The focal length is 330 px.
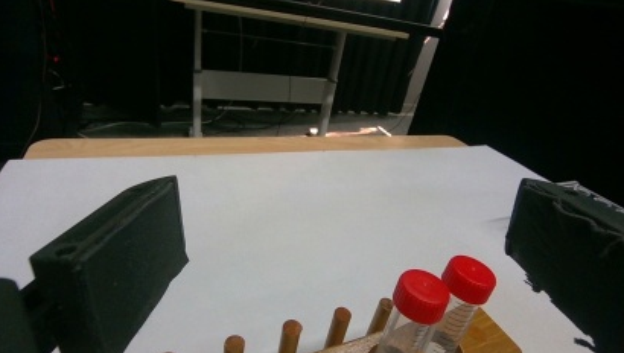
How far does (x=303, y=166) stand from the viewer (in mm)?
484

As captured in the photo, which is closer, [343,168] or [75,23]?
[343,168]

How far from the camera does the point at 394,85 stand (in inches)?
105.06

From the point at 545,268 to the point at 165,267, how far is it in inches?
3.41

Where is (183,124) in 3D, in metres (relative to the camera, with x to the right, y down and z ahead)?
(-0.774, -0.316, 1.993)

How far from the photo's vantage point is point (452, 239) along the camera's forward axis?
393mm

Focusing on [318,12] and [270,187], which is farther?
[318,12]

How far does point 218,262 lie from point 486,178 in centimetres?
47.1

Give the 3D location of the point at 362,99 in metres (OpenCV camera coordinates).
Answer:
(0.403, -0.606, 2.610)

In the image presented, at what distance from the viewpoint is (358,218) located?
1.298ft

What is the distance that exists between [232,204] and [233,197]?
0.052ft

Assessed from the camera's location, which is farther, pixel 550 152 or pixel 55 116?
pixel 55 116

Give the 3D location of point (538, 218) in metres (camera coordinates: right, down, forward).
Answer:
(0.053, 0.010, 0.077)

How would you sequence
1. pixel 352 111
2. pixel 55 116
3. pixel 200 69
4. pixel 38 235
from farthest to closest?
pixel 352 111, pixel 200 69, pixel 55 116, pixel 38 235

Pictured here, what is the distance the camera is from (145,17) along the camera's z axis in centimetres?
141.2

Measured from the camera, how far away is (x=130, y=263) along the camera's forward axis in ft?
0.21

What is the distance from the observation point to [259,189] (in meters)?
0.41

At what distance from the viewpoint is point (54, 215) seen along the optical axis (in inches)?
12.18

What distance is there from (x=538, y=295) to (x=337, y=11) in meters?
1.10

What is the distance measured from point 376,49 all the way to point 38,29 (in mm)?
1965

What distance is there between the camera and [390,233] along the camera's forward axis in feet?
1.25

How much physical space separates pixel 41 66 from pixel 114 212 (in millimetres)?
1447

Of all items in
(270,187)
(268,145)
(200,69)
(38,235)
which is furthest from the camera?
(200,69)
